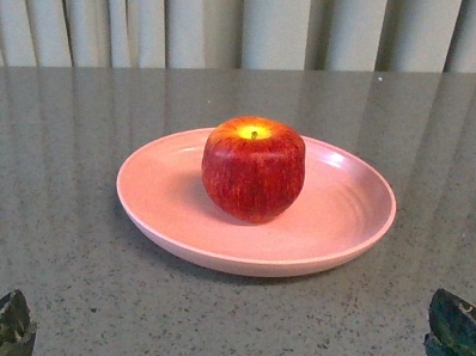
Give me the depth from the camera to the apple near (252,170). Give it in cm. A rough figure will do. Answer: about 30 centimeters
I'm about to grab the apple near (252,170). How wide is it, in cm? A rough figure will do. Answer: about 7 centimeters
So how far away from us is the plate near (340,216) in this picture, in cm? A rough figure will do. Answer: about 34 centimeters
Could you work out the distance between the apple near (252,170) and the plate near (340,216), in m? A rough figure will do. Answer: about 0.09 meters
